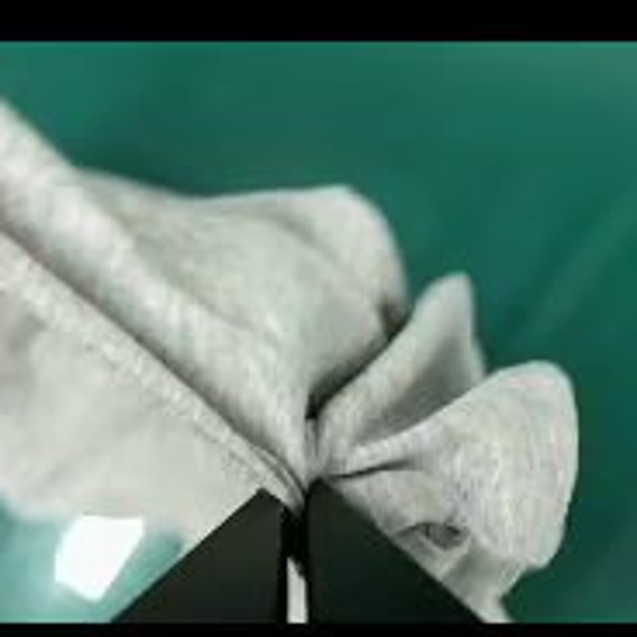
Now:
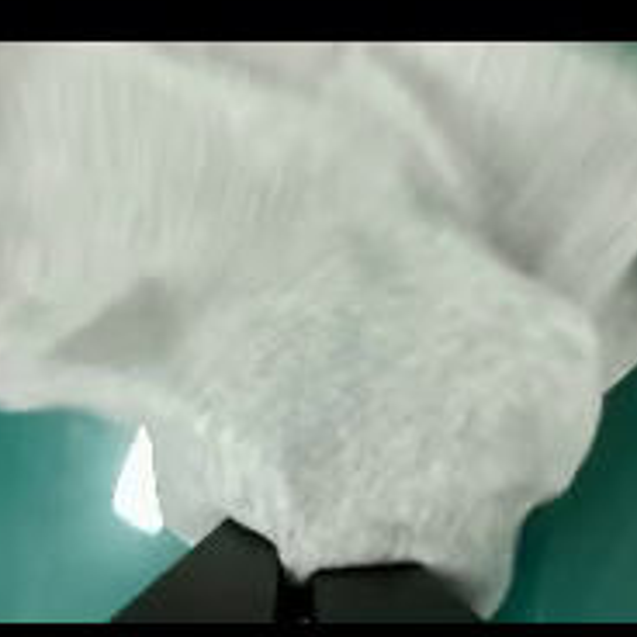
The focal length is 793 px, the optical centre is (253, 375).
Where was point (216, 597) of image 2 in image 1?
on the gripper
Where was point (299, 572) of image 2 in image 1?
moved
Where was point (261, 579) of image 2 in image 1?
on the gripper
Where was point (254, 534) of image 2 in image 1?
on the gripper
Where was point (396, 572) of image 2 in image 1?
on the gripper
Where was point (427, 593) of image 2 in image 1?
on the gripper
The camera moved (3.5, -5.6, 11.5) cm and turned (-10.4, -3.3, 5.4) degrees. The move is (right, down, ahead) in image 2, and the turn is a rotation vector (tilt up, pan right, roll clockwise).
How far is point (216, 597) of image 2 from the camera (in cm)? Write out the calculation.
Match in image 1: it moves with the camera, so can't triangulate
Depth ≈ 11.1 cm
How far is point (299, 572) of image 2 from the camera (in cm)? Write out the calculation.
Match in image 1: it moved, so can't triangulate
Depth ≈ 13.7 cm
